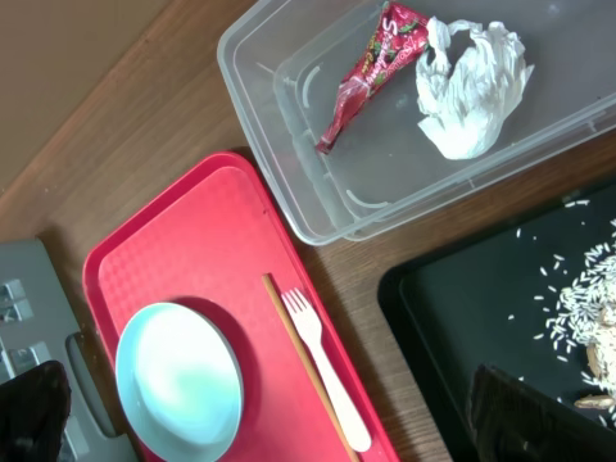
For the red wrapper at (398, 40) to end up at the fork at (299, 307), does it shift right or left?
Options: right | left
left
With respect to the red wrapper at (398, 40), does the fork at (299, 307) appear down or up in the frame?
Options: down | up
down
